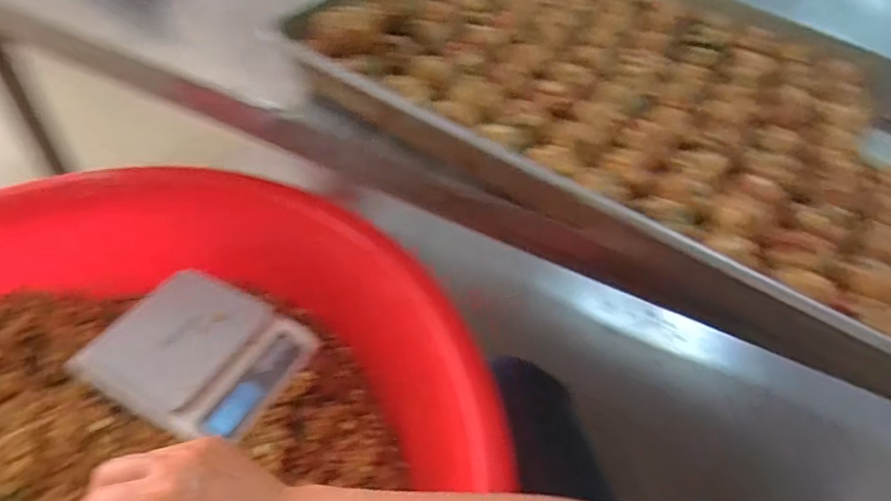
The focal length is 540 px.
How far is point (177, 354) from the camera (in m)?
0.530
